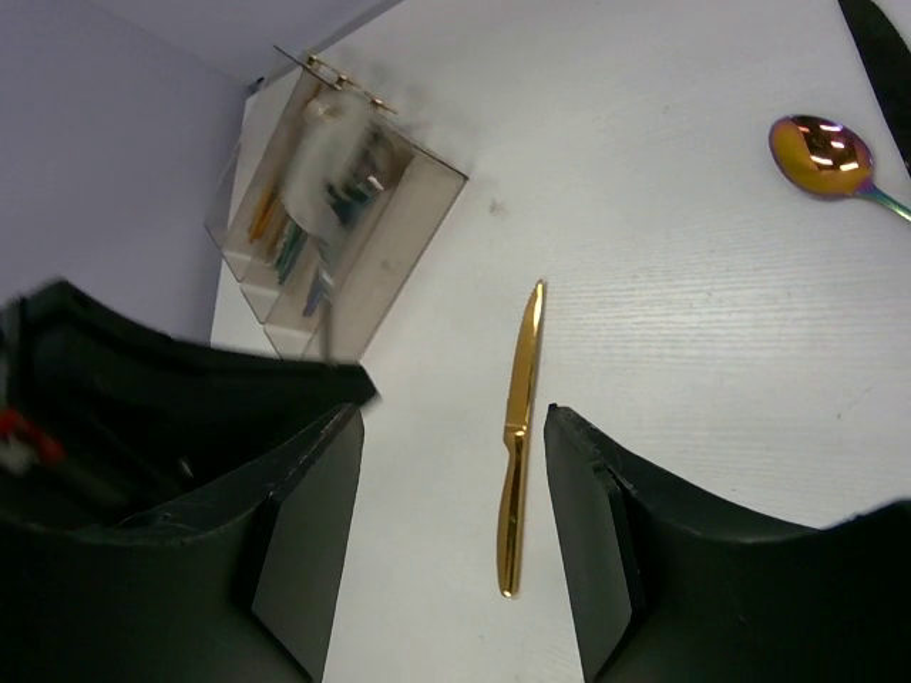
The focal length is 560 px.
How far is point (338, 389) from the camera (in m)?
0.223
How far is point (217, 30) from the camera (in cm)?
71.6
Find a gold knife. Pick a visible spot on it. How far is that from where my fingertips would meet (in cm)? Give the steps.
Where the fingertips would meet: pixel (450, 417), depth ≈ 14.9 cm
Gold knife: pixel (520, 429), depth ≈ 39.1 cm
Ahead = object depth - fingertip depth = 39.1 - 14.9 = 24.2 cm
Right of the fingertips ≈ 4.8 cm
Down from the fingertips ≈ 4.2 cm
Straight-line distance = sqrt(ahead^2 + right^2 + down^2) = sqrt(24.2^2 + 4.8^2 + 4.2^2) = 25.0 cm
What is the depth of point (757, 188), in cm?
31.2
